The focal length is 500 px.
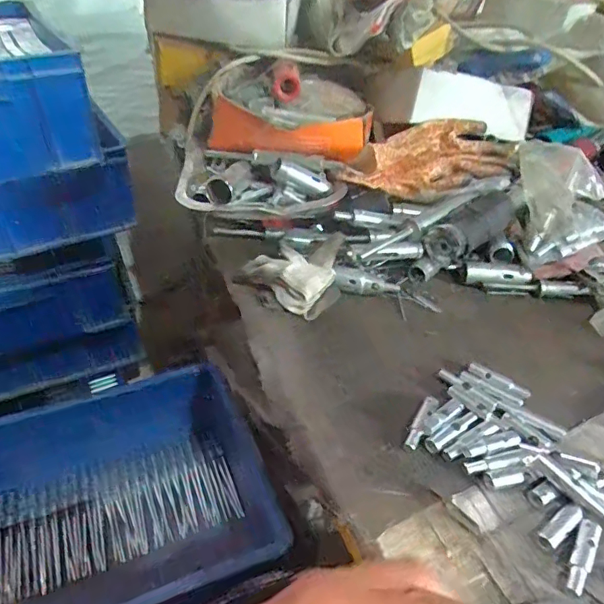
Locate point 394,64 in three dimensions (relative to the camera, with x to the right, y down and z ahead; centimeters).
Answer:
(11.8, -30.4, 64.2)

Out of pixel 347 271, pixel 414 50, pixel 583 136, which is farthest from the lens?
pixel 583 136

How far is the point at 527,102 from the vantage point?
640 mm

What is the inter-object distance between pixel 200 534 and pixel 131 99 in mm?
821

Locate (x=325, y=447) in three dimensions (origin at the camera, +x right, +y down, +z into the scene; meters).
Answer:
(0.017, 0.105, 0.362)

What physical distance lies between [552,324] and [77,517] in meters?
0.602

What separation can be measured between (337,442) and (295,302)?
14.7 centimetres

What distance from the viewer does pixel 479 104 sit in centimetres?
62.1

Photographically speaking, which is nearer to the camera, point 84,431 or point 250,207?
point 250,207

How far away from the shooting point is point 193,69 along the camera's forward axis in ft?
2.120

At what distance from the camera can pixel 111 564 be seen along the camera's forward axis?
0.616 meters

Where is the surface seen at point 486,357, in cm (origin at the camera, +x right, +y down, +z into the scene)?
(16.9, 5.0, 46.0)

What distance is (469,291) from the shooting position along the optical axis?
0.529 meters

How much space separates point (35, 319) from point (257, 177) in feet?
1.494

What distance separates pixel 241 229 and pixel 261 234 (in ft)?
0.077

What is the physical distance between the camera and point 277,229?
1.856 ft

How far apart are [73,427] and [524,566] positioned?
0.526 meters

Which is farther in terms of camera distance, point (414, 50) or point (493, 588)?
point (414, 50)

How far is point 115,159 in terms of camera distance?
748 mm

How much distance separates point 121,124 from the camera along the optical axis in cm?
105.1

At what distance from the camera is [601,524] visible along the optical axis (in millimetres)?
329

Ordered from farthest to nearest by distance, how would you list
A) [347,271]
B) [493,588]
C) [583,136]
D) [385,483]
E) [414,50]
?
[583,136] → [414,50] → [347,271] → [385,483] → [493,588]
